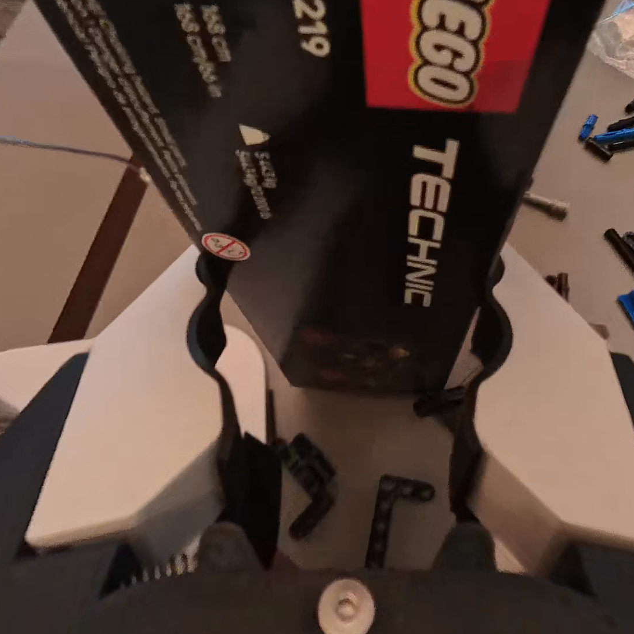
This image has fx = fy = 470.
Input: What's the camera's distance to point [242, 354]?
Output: roughly 24.6 cm
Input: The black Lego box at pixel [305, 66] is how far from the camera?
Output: roughly 5.9 cm
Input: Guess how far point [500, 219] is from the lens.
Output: roughly 8.2 cm
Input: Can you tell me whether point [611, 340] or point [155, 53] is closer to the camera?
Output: point [155, 53]
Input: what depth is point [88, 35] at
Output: roughly 6.1 cm
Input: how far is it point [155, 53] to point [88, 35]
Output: roughly 0.9 cm
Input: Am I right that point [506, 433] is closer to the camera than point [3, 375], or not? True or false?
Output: true
